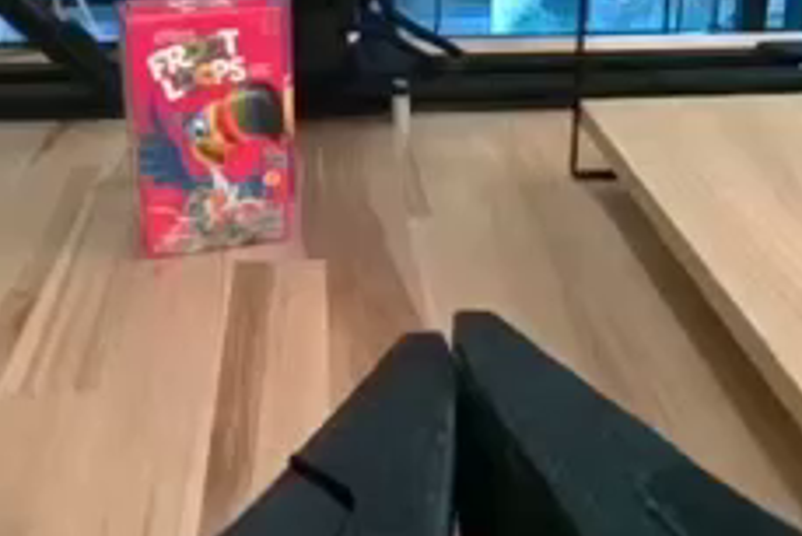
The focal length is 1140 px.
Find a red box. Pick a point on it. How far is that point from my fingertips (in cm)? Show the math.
Where the fingertips would meet: pixel (449, 357), depth ≈ 10.9 cm
Red box: pixel (201, 19), depth ≈ 54.4 cm
Ahead = object depth − fingertip depth = 54.4 − 10.9 = 43.5 cm
Right of the fingertips ≈ -7.6 cm
Down from the fingertips ≈ -8.8 cm
Straight-line distance = √(ahead² + right² + down²) = √(43.5² + (-7.6)² + (-8.8)²) = 45.0 cm
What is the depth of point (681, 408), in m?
0.446
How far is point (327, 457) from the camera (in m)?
0.074
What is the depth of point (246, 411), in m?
0.445
